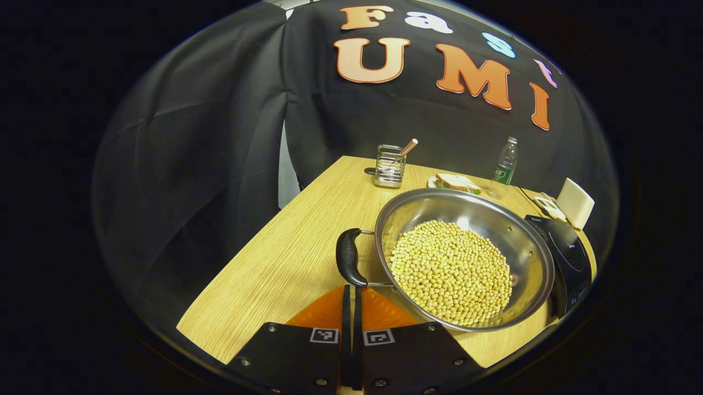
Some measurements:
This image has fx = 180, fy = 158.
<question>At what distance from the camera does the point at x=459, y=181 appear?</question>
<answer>About 41.4 centimetres.</answer>
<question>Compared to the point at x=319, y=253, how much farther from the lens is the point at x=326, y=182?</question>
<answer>About 21.1 centimetres.</answer>
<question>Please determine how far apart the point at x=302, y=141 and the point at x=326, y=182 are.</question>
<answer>I'd say 40.9 centimetres.</answer>
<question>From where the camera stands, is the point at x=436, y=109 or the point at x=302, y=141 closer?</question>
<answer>Going with the point at x=436, y=109.</answer>
